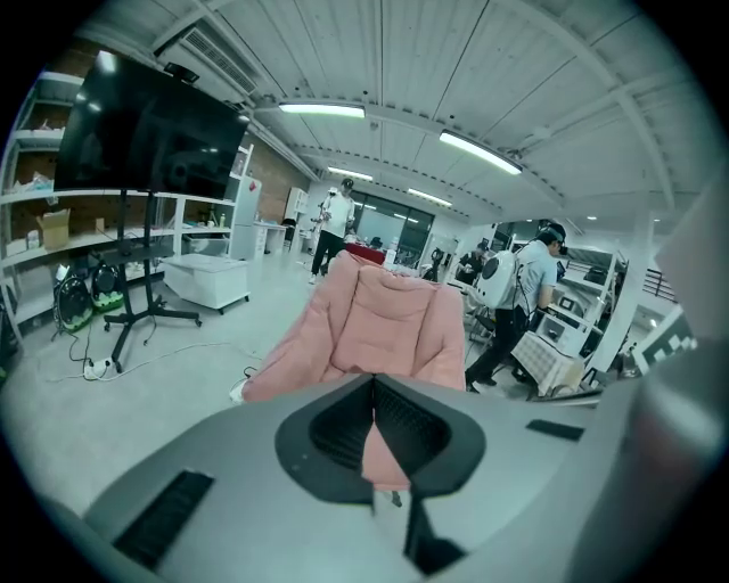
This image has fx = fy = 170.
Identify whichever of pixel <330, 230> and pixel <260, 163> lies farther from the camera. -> Pixel <260, 163>
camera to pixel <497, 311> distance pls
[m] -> 1.18 meters
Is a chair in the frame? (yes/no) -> Yes
